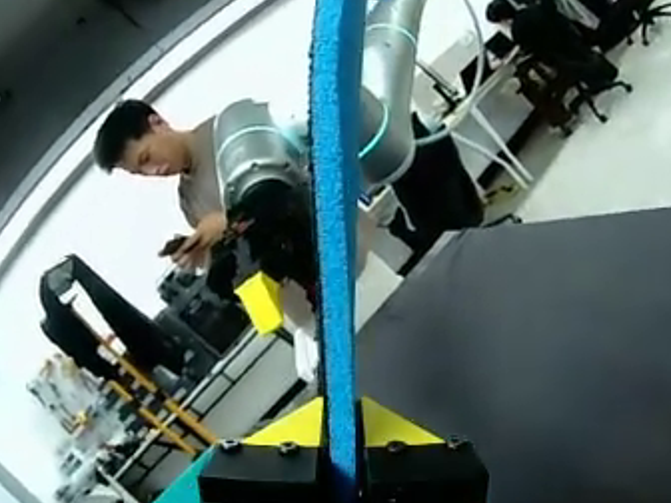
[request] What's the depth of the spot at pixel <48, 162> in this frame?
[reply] 241.8 cm
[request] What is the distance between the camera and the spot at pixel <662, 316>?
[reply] 31.8 cm
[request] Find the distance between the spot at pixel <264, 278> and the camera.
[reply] 29.6 cm
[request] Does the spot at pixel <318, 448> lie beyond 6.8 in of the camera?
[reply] No
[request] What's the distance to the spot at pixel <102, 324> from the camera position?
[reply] 249.8 cm
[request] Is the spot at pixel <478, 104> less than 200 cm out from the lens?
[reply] No
